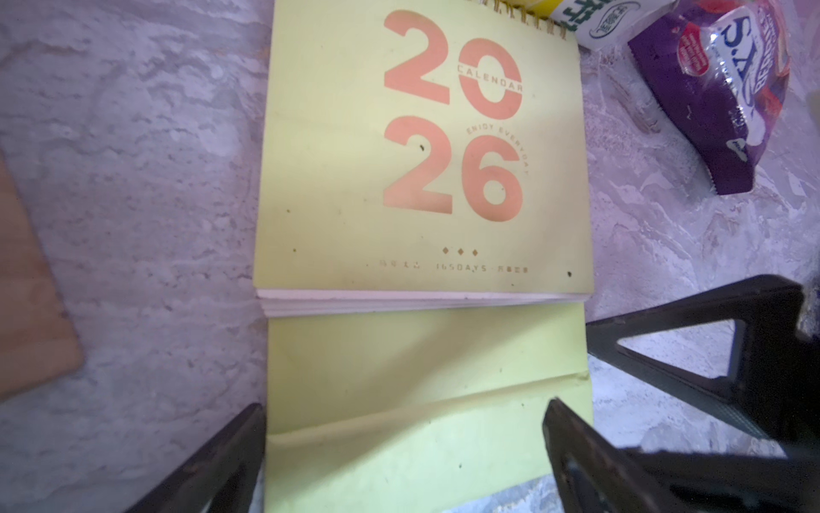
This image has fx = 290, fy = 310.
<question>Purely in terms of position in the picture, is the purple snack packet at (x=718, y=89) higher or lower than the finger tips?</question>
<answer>The purple snack packet at (x=718, y=89) is higher in the picture.</answer>
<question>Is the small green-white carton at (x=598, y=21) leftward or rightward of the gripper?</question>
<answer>Looks like right.</answer>
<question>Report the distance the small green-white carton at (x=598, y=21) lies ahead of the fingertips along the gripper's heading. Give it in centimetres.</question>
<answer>About 13.4 centimetres.</answer>
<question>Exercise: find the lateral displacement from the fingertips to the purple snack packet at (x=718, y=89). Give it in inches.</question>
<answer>I'd say 7.9 inches to the right.</answer>
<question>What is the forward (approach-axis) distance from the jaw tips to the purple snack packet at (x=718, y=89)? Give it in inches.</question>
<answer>It's 5.8 inches.</answer>
